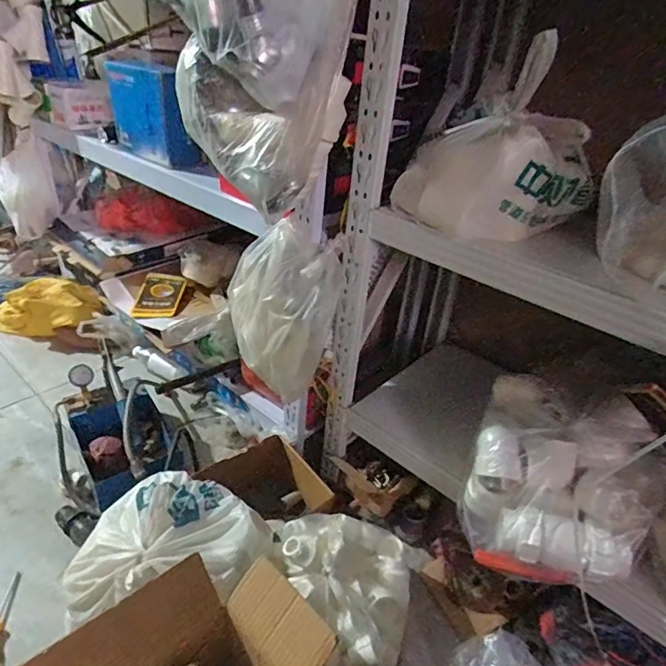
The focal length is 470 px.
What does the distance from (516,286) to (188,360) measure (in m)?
0.959

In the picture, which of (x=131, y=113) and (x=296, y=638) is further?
(x=131, y=113)

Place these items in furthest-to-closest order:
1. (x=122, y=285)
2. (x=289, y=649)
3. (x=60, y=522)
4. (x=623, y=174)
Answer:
(x=122, y=285), (x=60, y=522), (x=289, y=649), (x=623, y=174)

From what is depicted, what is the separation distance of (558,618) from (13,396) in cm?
139.8

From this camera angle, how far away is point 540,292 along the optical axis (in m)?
0.652

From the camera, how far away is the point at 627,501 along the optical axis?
719mm

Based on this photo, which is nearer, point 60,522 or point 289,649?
point 289,649

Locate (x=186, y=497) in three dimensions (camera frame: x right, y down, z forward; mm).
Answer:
(-251, 282, 813)

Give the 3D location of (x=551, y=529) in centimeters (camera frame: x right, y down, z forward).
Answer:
(33.3, 29.9, 72.2)

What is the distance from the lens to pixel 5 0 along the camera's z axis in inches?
48.74

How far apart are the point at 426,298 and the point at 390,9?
29.64 inches

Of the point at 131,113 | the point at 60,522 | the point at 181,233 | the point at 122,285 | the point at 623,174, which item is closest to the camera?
the point at 623,174

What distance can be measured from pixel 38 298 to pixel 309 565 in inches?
47.61

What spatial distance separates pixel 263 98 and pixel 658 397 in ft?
2.629

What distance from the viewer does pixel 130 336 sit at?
152.8 cm

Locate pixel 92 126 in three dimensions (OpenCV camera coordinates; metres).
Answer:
(-0.680, -0.583, 1.341)

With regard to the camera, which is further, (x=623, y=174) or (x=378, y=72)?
(x=378, y=72)

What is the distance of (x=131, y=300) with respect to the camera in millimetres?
1336

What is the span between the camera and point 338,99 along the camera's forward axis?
63.1 centimetres

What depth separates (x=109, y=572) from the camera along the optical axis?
28.00 inches

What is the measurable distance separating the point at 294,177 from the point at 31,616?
0.877m

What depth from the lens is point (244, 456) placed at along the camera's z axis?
1.098m

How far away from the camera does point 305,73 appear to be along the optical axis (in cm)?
58.3
